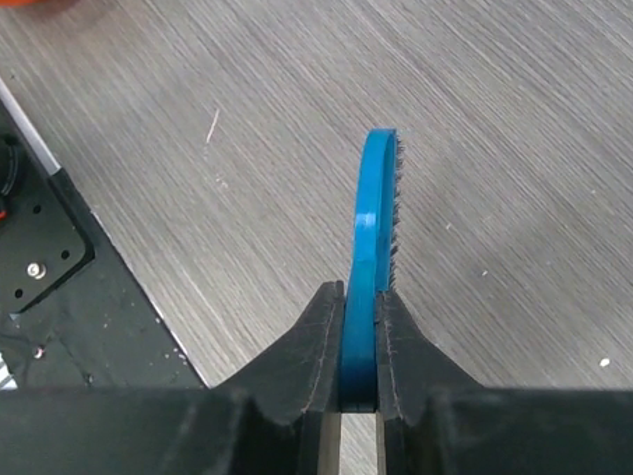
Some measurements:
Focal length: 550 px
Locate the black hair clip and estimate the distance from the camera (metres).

I'd need a view that shows the black hair clip, and this one doesn't.

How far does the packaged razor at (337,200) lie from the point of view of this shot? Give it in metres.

I don't see the packaged razor anywhere in the frame.

Say which is nearer to the lens: the blue brush at (375,200) or point (551,189).

The blue brush at (375,200), by the look of it.

